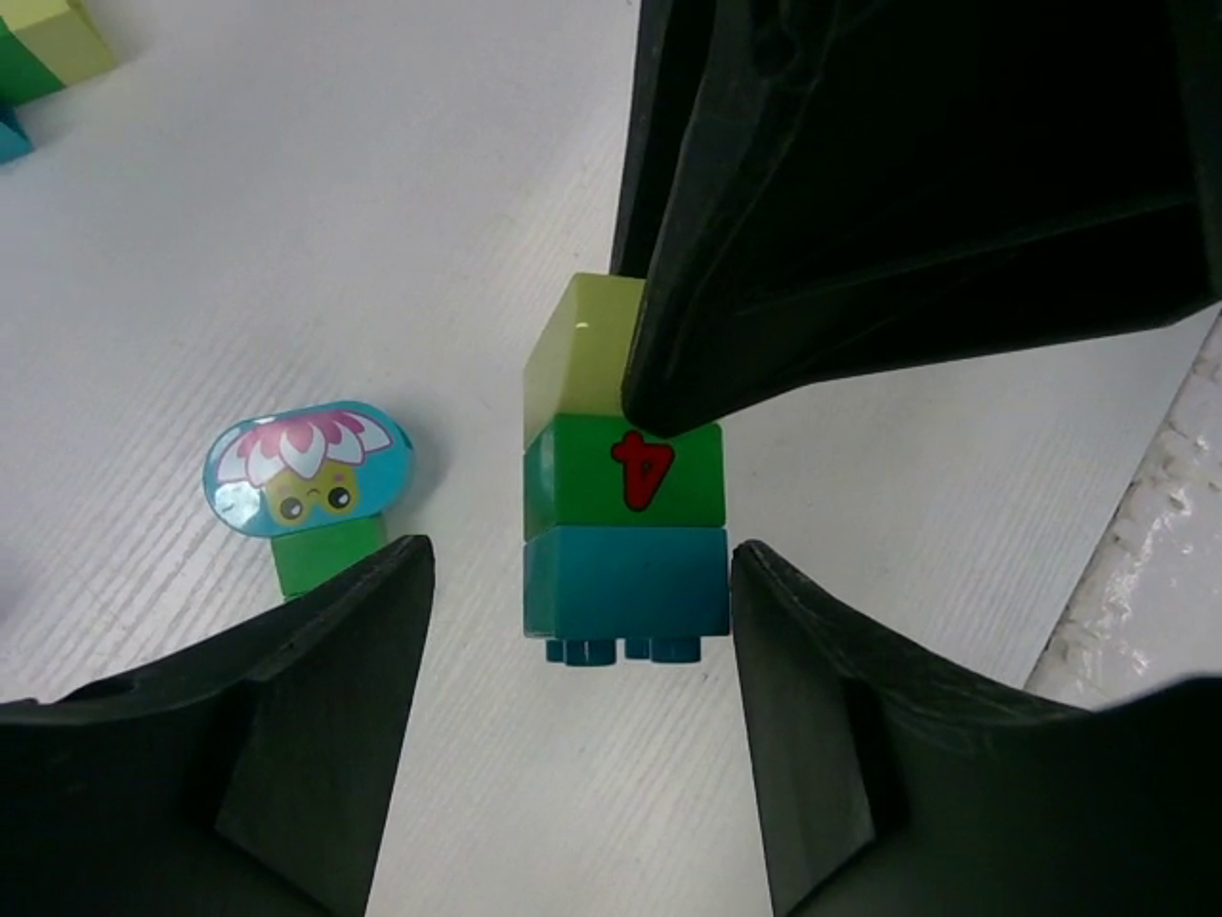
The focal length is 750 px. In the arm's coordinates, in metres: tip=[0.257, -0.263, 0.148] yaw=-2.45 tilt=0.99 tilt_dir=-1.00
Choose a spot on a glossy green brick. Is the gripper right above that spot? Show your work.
Glossy green brick: at (575, 478)
Where the gripper would land: (575, 554)
Gap right in the image: about -0.004 m
Gap up in the image: about 0.012 m
Image right, in the arm's axes = (cos(yaw), sin(yaw)) = (cos(-2.45), sin(-2.45)) = (-0.770, -0.638)
Image up, in the arm's axes = (-sin(yaw), cos(yaw)) = (0.638, -0.770)
Move = gap right * image right + gap up * image up = -0.004 * (-0.770, -0.638) + 0.012 * (0.638, -0.770) = (0.011, -0.007) m
Goal = tip + move = (0.257, -0.263) + (0.011, -0.007) = (0.268, -0.270) m
Length of the move = sqrt(0.011^2 + (-0.007)^2) = 0.013 m
Lined up (within 0.02 m)? 0.013 < 0.02, so yes
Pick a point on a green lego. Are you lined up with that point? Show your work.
Green lego: at (312, 554)
Where the gripper would land: (575, 554)
Gap right in the image: about -0.070 m
Gap up in the image: about -0.002 m
Image right, in the arm's axes = (cos(yaw), sin(yaw)) = (cos(-2.45), sin(-2.45)) = (-0.770, -0.638)
Image up, in the arm's axes = (-sin(yaw), cos(yaw)) = (0.638, -0.770)
Move = gap right * image right + gap up * image up = -0.070 * (-0.770, -0.638) + (-0.002) * (0.638, -0.770) = (0.053, 0.046) m
Goal = tip + move = (0.257, -0.263) + (0.053, 0.046) = (0.310, -0.217) m
Length of the move = sqrt(0.053^2 + 0.046^2) = 0.070 m
Lined up (within 0.02 m)? 0.070 >= 0.02, so no
